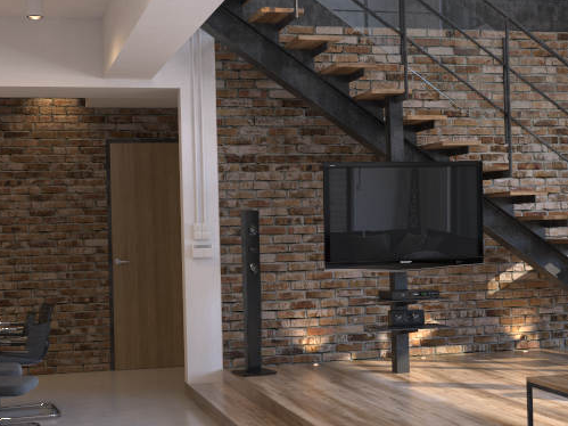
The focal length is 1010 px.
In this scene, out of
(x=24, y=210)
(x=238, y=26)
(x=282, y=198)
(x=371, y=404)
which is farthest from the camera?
(x=24, y=210)

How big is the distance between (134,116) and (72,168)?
2.45 ft

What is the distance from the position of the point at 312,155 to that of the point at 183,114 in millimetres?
1066

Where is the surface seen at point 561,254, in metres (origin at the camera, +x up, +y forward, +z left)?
(-0.33, 7.97, -2.19)

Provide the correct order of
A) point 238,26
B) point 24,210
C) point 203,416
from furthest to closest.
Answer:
point 24,210 → point 238,26 → point 203,416

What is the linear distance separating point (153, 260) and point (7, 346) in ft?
4.97

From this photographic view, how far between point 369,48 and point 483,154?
130 centimetres

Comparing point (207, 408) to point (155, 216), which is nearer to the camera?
point (207, 408)

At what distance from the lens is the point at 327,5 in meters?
7.01

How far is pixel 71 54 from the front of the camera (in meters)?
7.50

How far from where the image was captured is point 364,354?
26.4 feet

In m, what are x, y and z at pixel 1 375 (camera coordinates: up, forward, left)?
(-0.99, 6.16, 1.73)

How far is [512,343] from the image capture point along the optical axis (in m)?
8.40

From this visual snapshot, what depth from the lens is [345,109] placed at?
7564 mm

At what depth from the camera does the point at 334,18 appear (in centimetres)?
804

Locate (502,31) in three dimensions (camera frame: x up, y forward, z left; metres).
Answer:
(1.51, 8.43, -1.82)

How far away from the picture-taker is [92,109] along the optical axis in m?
9.26

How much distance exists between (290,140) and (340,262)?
1.33 m

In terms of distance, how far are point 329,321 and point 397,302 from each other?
0.87 meters

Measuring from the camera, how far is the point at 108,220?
9.28 metres

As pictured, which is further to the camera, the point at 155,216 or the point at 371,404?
the point at 155,216

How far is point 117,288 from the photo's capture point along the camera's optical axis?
9.28m

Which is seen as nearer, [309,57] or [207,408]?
[207,408]
